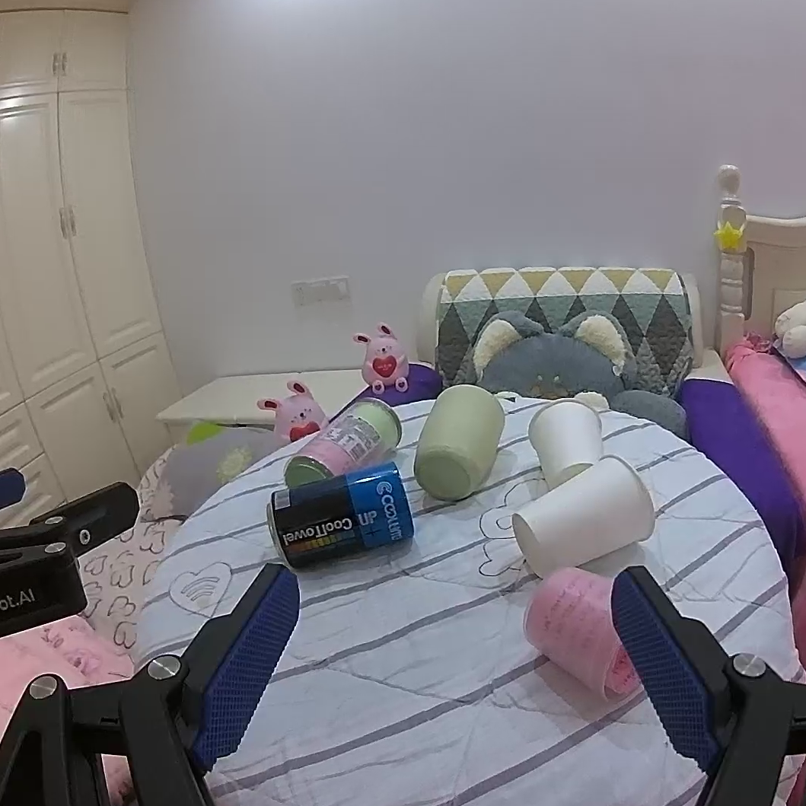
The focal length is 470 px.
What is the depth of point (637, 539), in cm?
31.6
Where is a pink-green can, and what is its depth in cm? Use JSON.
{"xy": [344, 445], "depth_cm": 42.4}
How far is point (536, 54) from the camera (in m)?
0.907
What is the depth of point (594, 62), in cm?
87.3
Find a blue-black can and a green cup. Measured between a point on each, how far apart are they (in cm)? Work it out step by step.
Blue-black can: pixel (344, 525), depth ~ 34.4 cm
Green cup: pixel (460, 441), depth ~ 40.9 cm
Offset in the image plane ~ 10.8 cm
Depth offset = 40.9 - 34.4 = 6.5 cm
Straight-line distance = sqrt(offset in the image plane**2 + depth offset**2) = sqrt(10.8**2 + 6.5**2) = 12.6 cm
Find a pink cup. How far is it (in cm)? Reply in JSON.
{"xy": [580, 632], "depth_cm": 22.1}
